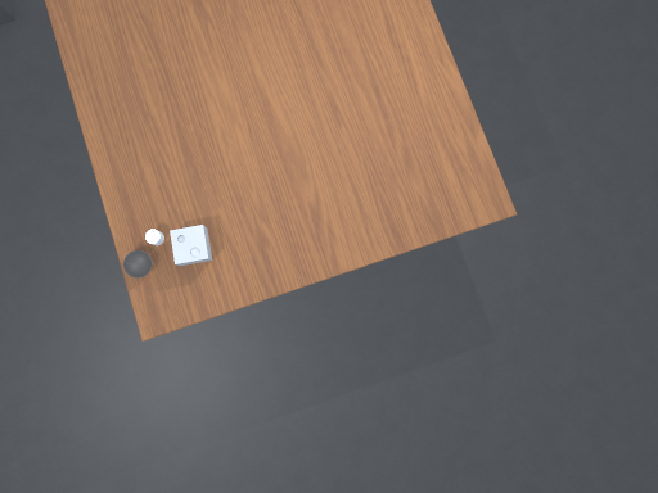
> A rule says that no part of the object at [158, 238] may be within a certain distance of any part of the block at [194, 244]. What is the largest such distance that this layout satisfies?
~25 millimetres
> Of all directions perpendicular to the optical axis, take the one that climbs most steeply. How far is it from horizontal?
~7 deg
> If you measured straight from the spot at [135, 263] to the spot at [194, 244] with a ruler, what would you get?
~125 millimetres
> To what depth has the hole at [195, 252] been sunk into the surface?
~5 millimetres
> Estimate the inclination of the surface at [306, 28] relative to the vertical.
~90 deg
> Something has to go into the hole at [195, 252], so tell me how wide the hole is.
~20 millimetres
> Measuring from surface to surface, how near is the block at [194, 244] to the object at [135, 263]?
~53 millimetres
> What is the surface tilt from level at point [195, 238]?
~0 deg
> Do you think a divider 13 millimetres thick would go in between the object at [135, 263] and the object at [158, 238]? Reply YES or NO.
YES
